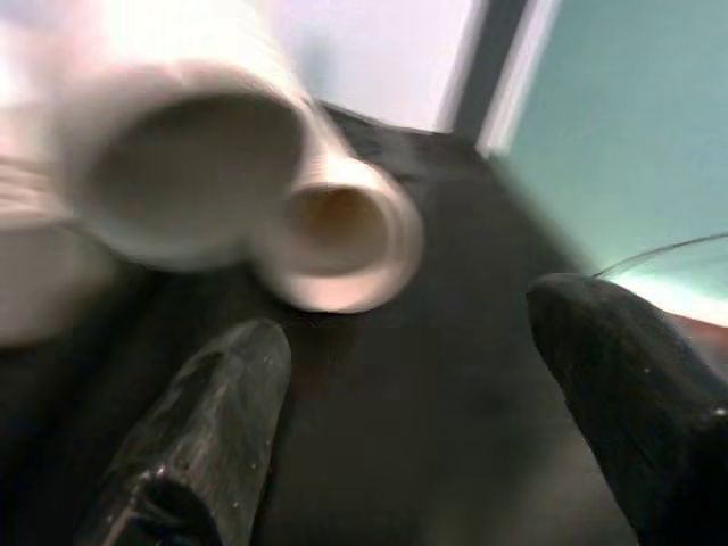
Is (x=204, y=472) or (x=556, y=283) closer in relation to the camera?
(x=204, y=472)

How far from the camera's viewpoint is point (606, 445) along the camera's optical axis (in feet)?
0.233

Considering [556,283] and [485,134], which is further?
[485,134]

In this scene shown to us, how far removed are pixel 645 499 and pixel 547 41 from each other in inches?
33.64

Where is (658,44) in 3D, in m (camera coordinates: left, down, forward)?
(-0.492, -0.369, 0.772)

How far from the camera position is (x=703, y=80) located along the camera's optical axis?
2.574ft

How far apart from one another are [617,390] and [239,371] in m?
0.058

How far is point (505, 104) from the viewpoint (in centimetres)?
77.2

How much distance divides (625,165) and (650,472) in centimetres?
89.2

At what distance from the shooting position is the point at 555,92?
2.596ft

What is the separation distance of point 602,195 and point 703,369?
2.857 feet

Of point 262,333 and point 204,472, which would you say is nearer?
point 204,472

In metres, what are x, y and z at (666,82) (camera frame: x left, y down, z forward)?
(-0.515, -0.312, 0.786)

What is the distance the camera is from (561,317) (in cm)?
8.6

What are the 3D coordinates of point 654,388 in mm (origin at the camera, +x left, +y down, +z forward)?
(-40, 17, 63)

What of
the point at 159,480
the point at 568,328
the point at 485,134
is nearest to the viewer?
the point at 159,480

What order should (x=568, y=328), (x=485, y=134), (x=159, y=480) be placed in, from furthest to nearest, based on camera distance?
(x=485, y=134) > (x=568, y=328) > (x=159, y=480)

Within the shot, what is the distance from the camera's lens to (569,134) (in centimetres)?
80.9

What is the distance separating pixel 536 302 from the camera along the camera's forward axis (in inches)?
3.79

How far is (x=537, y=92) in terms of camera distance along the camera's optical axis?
2.598ft

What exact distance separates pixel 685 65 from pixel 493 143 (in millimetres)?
346

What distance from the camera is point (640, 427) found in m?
0.063
